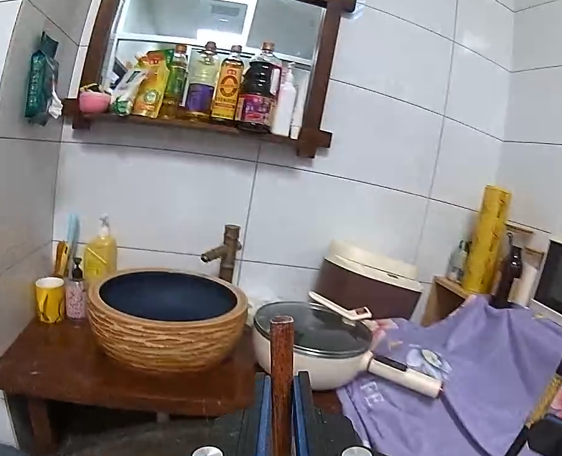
Tell me the distance from the viewpoint to the spot at pixel (197, 242). Round it. Spell it out.
=> forty-four inches
Is the spot at pixel (20, 288) less than 20 inches away from where the picture was taken? True or false?
=> false
How much distance separates the camera from the spot at pixel (328, 325)? Round it. Spell it out.
=> thirty-five inches
Which is nearest the camera out of the spot at pixel (84, 43) and the spot at pixel (415, 105)?
=> the spot at pixel (84, 43)
Depth of the spot at pixel (143, 225) from the viewer? Round it. Spell it out.
=> forty-two inches
